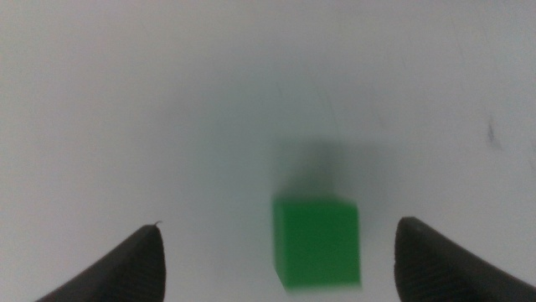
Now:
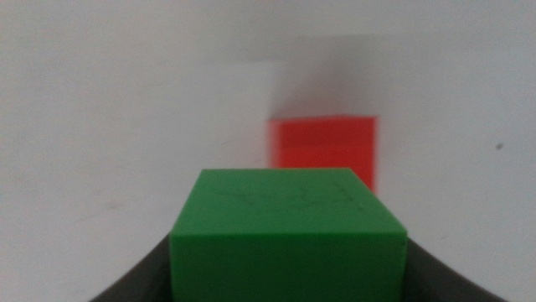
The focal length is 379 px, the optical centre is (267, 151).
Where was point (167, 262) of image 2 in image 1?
on the gripper
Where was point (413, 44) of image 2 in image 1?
out of view
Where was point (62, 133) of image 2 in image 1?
[345, 65]
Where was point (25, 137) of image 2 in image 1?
[320, 64]
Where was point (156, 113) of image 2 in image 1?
[410, 60]
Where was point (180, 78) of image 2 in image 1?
[429, 37]
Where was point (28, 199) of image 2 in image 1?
[313, 110]
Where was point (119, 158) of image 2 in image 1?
[381, 89]
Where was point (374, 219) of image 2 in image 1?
on the gripper
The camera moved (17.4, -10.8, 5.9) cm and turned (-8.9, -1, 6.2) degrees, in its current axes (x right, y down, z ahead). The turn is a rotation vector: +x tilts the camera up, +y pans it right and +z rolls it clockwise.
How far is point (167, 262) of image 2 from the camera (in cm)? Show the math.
In image 1: it moves with the camera, so can't triangulate
Depth by eye ≈ 9.1 cm
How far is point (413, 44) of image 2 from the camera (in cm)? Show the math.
In image 1: out of view, so can't triangulate
Depth by eye ≈ 24.4 cm
